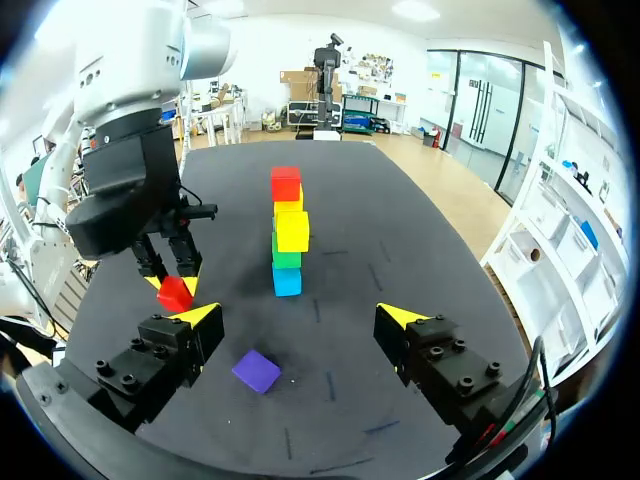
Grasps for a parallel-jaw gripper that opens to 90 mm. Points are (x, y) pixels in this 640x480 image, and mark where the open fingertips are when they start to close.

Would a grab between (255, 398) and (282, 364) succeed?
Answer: Yes

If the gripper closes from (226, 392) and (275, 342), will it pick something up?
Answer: Yes

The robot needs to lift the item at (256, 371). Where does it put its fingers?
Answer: [[239, 357], [284, 392]]

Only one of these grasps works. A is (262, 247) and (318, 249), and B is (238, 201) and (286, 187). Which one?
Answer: A

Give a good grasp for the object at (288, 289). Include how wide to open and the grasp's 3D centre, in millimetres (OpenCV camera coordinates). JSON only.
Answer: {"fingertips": [[264, 201], [311, 199]], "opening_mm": 53, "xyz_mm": [-22, -37, 235]}

